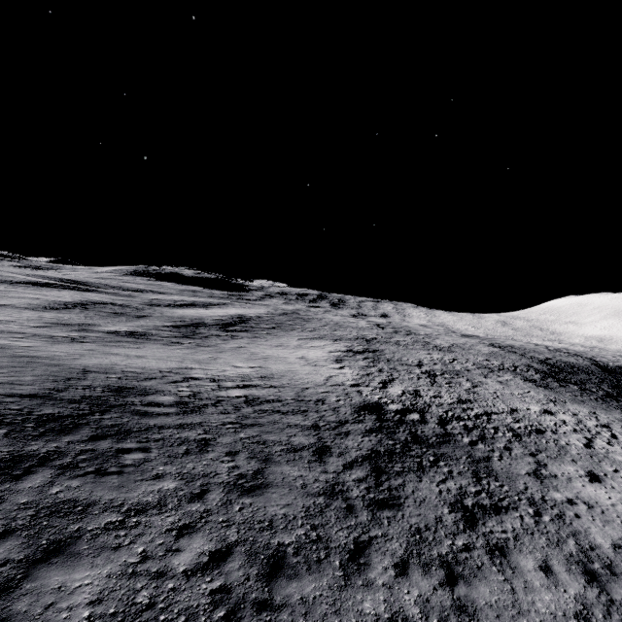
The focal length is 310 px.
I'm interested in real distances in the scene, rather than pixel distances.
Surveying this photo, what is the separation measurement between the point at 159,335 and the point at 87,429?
20.1 metres

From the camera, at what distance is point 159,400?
13.4 metres

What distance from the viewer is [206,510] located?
7.58 metres

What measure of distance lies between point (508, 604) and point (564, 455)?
11758 millimetres

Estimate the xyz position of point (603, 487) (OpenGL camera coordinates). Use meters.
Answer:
(11.93, -7.21, -12.70)

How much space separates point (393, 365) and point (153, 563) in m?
27.9

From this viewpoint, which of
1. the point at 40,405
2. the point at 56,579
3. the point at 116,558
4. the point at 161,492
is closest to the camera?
the point at 56,579

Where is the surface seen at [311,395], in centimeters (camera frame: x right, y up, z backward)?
(3, -501, -1852)

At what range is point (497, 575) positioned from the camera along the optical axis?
7531 mm

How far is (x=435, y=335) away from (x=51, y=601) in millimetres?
61421

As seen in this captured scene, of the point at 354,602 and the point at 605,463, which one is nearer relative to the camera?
the point at 354,602

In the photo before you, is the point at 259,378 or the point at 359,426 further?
the point at 259,378

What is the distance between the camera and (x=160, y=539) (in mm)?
6465

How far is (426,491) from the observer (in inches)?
420

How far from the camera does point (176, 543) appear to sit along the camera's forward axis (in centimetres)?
645

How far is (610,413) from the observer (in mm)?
24734

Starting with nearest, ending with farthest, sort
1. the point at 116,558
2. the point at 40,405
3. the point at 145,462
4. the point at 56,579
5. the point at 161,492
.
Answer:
1. the point at 56,579
2. the point at 116,558
3. the point at 161,492
4. the point at 145,462
5. the point at 40,405

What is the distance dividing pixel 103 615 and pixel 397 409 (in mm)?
15898

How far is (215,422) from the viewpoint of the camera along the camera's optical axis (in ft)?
41.0

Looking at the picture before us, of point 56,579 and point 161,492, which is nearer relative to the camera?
point 56,579

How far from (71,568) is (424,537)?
7.98 m

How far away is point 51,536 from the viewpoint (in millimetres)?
5957

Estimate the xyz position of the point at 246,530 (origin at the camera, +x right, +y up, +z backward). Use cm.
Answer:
(-150, -509, -723)
